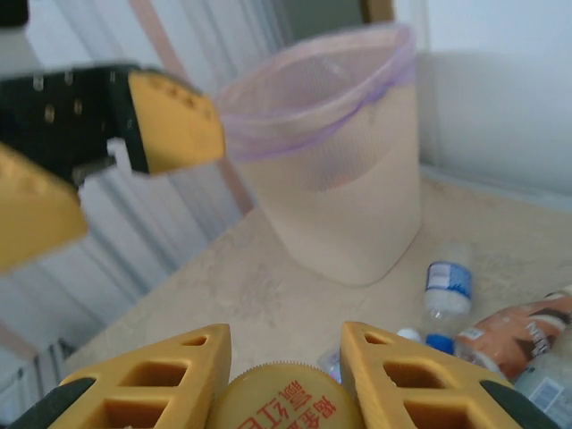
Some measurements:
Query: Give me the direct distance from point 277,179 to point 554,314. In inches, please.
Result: roughly 13.4 inches
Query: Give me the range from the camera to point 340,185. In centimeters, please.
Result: roughly 41.0 centimeters
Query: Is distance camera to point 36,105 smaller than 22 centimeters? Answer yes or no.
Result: yes
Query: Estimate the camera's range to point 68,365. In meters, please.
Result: roughly 0.624 meters
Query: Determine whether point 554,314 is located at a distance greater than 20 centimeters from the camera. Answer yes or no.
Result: yes
